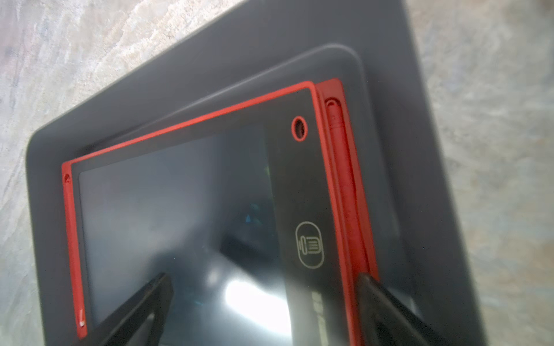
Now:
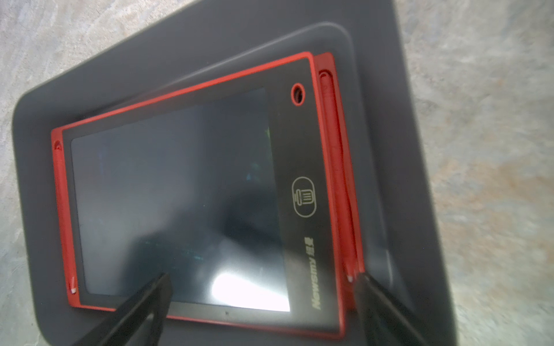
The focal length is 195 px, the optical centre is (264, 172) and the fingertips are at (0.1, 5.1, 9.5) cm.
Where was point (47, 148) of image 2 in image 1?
[58, 180]
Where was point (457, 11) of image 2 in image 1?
[484, 55]
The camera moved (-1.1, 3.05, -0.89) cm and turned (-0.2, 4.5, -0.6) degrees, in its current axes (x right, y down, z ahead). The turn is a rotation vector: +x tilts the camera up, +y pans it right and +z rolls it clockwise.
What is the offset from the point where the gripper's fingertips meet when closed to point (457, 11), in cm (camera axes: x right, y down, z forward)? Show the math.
Same point in image 1: (484, 55)
Lens distortion: small
With the camera's turn undone = (484, 55) rotated by (0.2, -4.5, 0.6) degrees = (453, 65)
Parallax in y = 65 - 11 = 54 px
Pixels from centre = 65 - 172 = -107 px
Depth = (focal length * move down - pixels from centre * move ahead) / parallax = (195 * 3.05 - (-107) * (-0.89)) / 54 = (594.75 - 95.23) / 54 = 499.52 / 54 = 9.3 cm
Right of the camera ~ 9.2 cm
Down from the camera ~ -7.2 cm
From the fingertips = (right, down, depth) - fingertips = (9.2, -7.2, 9.3) - (0.1, 5.1, 9.5) = (9.1, -12.3, -0.2) cm
If I closed now, would that point be between the fingertips? no
